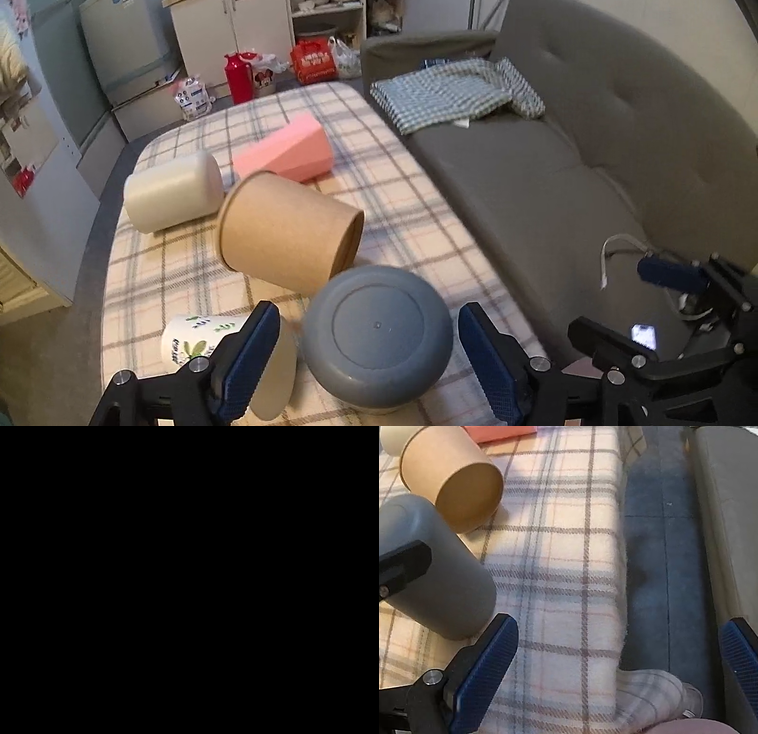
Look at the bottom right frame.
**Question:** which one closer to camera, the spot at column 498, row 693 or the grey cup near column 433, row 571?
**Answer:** The grey cup near column 433, row 571

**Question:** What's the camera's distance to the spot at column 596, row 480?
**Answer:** 26.8 centimetres

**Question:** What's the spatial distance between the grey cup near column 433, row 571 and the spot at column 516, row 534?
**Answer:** 11.1 centimetres

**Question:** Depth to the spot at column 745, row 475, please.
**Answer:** 48.4 centimetres

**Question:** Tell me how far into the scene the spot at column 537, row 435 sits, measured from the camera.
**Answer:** 32.0 centimetres

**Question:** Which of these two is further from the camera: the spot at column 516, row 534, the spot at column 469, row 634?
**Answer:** The spot at column 516, row 534

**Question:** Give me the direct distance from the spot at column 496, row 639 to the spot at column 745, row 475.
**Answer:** 58.9 centimetres

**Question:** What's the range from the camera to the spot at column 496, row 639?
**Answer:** 10.3 centimetres

